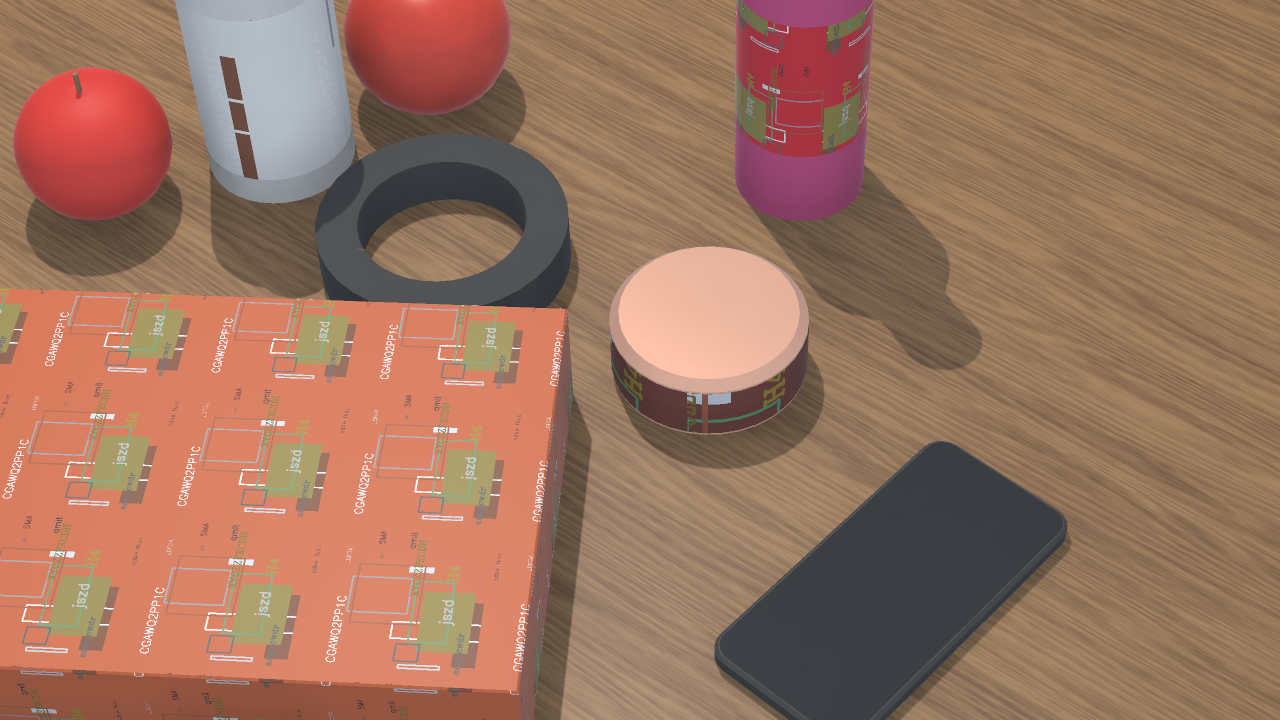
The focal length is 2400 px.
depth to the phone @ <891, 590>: 950 mm
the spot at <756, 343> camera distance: 1004 mm
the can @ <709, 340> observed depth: 1006 mm
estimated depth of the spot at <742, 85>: 1063 mm
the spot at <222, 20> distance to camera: 1037 mm
